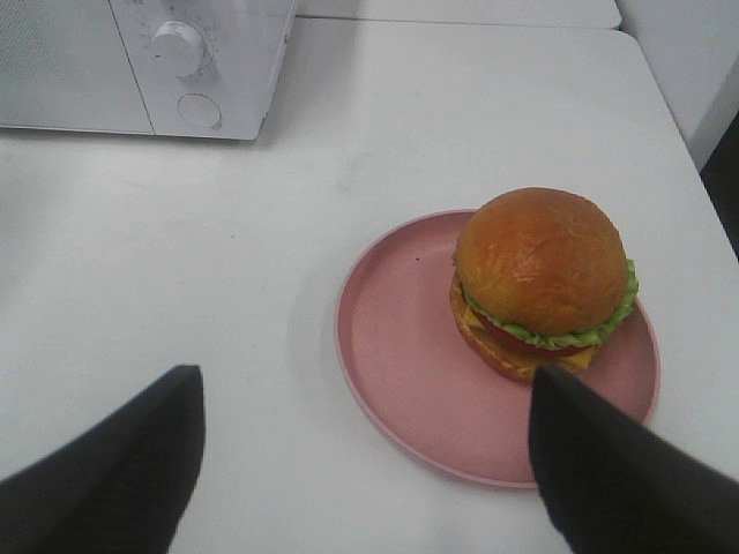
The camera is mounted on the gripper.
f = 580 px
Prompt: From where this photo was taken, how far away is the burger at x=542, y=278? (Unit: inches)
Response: roughly 12.3 inches

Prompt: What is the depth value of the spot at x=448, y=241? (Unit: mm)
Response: roughly 448 millimetres

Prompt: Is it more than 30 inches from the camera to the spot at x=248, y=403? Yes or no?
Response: no

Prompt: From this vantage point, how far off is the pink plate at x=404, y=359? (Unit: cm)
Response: roughly 38.9 centimetres

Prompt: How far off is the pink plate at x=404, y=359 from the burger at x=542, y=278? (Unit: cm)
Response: roughly 11.8 centimetres

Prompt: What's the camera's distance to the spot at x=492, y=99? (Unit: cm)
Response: roughly 58.7 centimetres

